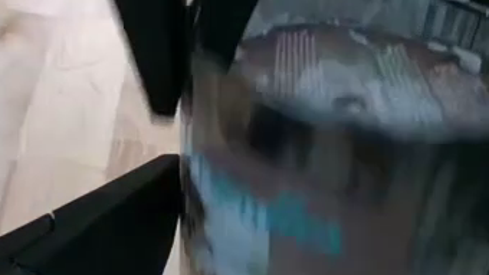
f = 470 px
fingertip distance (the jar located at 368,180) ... 49 mm
